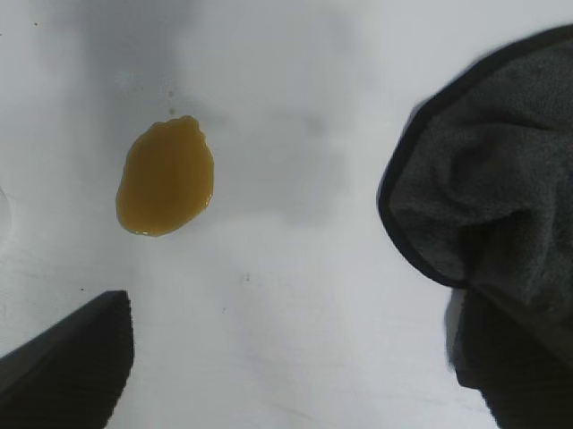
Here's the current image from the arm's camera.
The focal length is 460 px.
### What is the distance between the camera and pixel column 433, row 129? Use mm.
235 millimeters

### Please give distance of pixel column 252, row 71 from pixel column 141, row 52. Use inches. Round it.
3 inches

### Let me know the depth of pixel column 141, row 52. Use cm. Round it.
27 centimeters

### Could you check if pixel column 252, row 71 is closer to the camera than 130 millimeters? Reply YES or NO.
NO

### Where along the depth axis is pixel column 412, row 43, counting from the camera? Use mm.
241 millimeters

